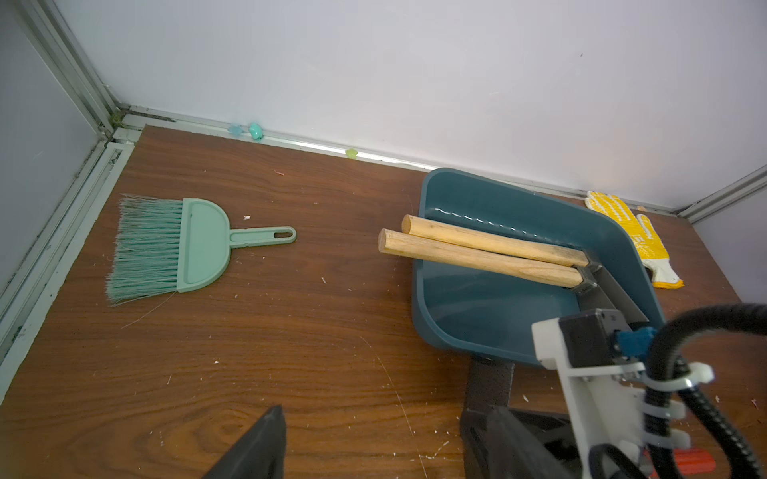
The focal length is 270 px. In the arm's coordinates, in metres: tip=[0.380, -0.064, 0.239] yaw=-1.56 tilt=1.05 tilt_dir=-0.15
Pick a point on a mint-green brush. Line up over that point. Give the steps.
Mint-green brush: pixel (174, 244)
Spot straight below the gripper: (328, 431)
Error right in the image ≈ -0.199 m
Error up in the image ≈ 0.176 m
Image right, in the arm's axes = (cos(yaw), sin(yaw)) = (cos(-1.56), sin(-1.56)) = (0.011, -1.000)
Image up, in the arm's axes = (-sin(yaw), cos(yaw)) = (1.000, 0.011)
Move = error right · image right + error up · image up = -0.199 · (0.011, -1.000) + 0.176 · (1.000, 0.011) = (0.174, 0.201) m
Goal = tip + move = (0.380, -0.064) + (0.174, 0.201) = (0.554, 0.137) m
Distance to move = √(0.174² + 0.201²) = 0.266 m
Lined up to begin with (within 0.02 m)? 0.266 ≥ 0.02, so no
